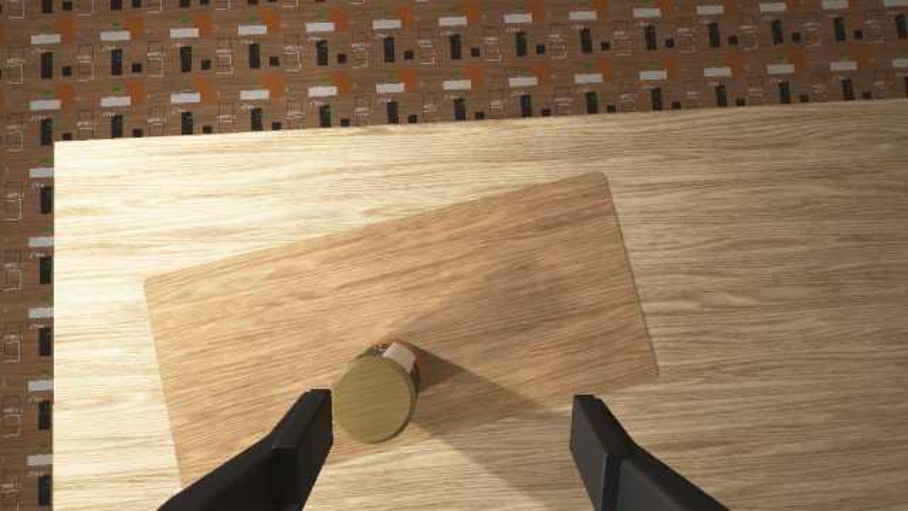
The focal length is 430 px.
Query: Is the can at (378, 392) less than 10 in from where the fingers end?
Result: yes
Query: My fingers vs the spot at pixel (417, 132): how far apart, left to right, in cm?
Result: left: 4.1 cm
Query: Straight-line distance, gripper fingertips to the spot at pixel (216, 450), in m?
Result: 0.385 m
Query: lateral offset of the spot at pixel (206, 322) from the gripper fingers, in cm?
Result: left: 25.7 cm
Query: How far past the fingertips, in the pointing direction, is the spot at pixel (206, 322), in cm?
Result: 27.0 cm
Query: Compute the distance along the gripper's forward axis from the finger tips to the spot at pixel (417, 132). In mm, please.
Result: 333 mm
